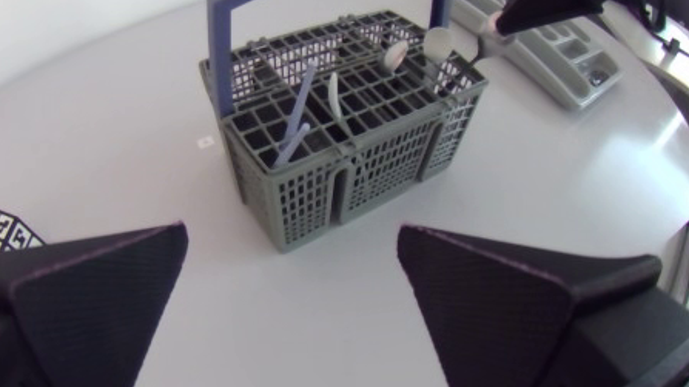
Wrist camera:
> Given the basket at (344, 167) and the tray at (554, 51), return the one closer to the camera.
basket
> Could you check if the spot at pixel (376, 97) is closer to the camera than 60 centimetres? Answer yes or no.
Yes
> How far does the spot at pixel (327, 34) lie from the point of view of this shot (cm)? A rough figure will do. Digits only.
31
